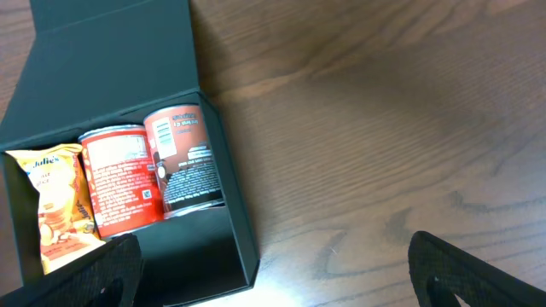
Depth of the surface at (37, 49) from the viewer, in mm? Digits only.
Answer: 331
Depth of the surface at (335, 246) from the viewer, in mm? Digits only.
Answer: 312
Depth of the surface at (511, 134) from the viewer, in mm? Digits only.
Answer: 318
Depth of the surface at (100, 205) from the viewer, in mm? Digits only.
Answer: 255
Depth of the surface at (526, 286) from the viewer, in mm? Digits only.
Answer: 59
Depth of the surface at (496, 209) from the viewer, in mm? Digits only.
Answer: 310
